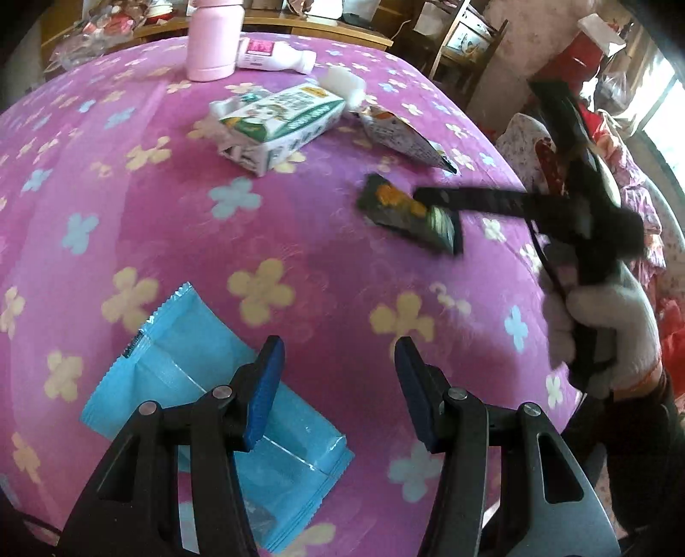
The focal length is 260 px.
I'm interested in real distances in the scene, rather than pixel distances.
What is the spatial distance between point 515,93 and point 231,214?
1866 mm

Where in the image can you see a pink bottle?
[213,38]

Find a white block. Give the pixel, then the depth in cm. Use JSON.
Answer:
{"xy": [342, 81], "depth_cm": 20.6}

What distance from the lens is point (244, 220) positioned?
16.4 cm

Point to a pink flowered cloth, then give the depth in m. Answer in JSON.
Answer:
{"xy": [128, 223], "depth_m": 0.136}

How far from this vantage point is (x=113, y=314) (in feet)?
0.363

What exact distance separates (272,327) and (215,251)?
0.192 ft

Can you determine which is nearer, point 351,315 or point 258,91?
point 351,315

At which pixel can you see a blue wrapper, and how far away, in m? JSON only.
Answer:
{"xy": [201, 385], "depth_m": 0.107}

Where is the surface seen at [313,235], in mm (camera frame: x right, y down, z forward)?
(-17, -30, 174)

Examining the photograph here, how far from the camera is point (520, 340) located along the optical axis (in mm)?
192

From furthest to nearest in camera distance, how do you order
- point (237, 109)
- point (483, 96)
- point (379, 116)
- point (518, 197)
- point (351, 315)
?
point (483, 96) → point (379, 116) → point (237, 109) → point (351, 315) → point (518, 197)

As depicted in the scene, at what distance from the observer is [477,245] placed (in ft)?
0.741

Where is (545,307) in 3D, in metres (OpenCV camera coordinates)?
(0.144, 0.019, 0.142)

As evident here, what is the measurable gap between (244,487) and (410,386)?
0.092m

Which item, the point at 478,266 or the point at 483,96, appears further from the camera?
the point at 483,96

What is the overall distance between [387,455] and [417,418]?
0.066 meters

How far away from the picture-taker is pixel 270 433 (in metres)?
0.108

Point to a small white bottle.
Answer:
[274, 56]

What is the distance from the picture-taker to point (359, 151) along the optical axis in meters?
0.235

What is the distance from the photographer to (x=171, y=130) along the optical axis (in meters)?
0.183

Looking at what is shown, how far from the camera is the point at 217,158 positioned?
0.596ft

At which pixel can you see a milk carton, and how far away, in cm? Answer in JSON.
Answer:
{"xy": [278, 120], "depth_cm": 16.4}
